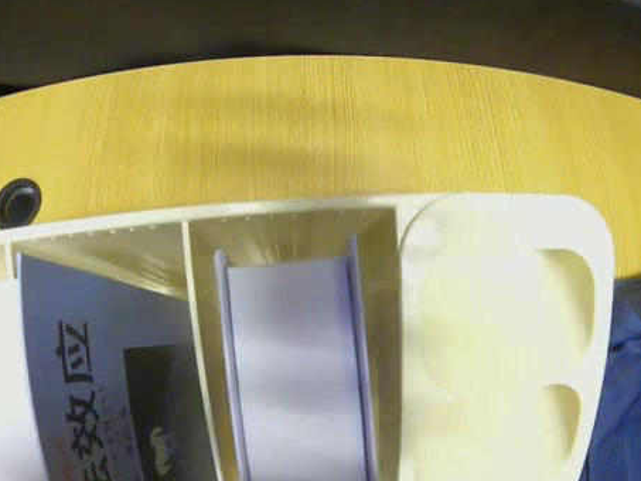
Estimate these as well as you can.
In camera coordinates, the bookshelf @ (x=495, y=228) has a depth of 0.161 m.
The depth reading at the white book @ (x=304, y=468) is 0.105 m.
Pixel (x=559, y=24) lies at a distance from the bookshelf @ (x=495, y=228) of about 0.324 m.
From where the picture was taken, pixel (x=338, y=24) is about 0.376 m away.
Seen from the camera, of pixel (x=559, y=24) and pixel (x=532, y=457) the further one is pixel (x=559, y=24).
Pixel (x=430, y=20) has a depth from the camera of 0.360 m.
